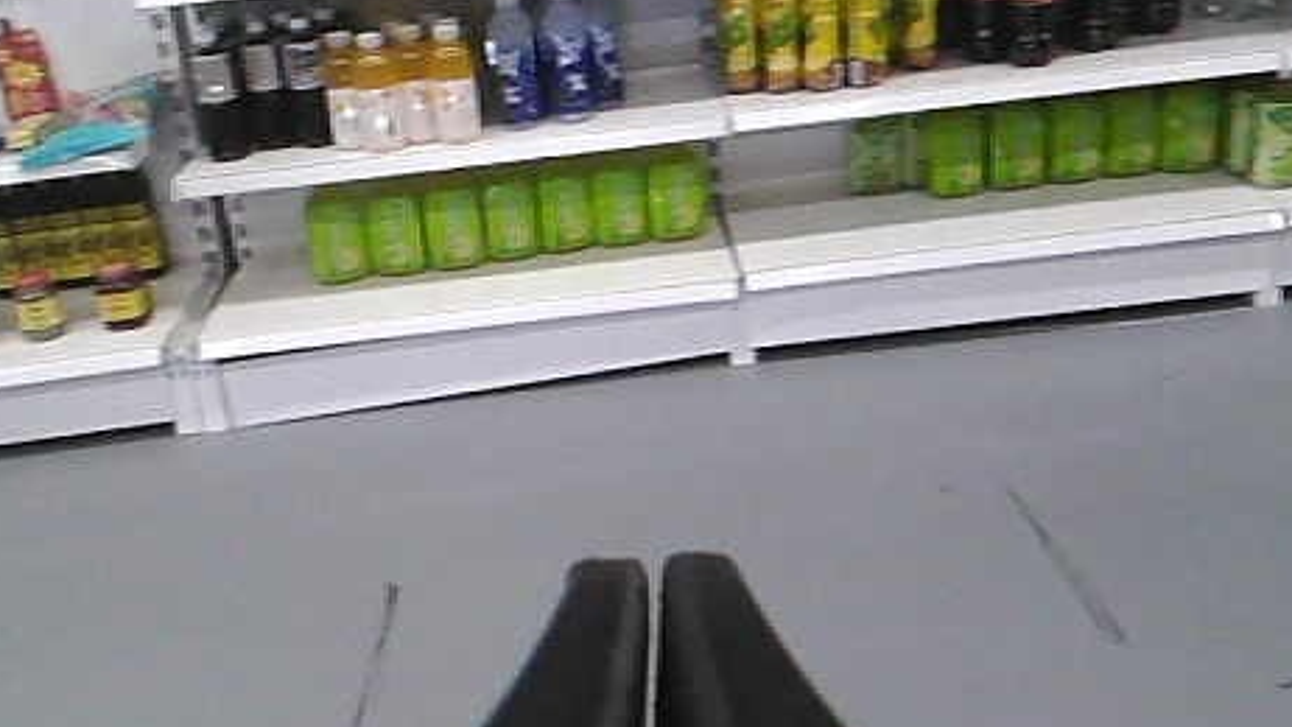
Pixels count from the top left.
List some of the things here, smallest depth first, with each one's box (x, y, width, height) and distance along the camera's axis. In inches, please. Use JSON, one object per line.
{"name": "yellow bottle", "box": [350, 31, 55, 123], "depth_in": 87.0}
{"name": "orange juice bottle", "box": [425, 20, 56, 123], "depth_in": 87.1}
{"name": "white metal shelf", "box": [171, 67, 556, 134], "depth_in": 92.9}
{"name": "small brown jar", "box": [95, 263, 59, 67], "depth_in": 93.5}
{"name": "white metal shelf", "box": [196, 226, 542, 135], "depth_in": 94.7}

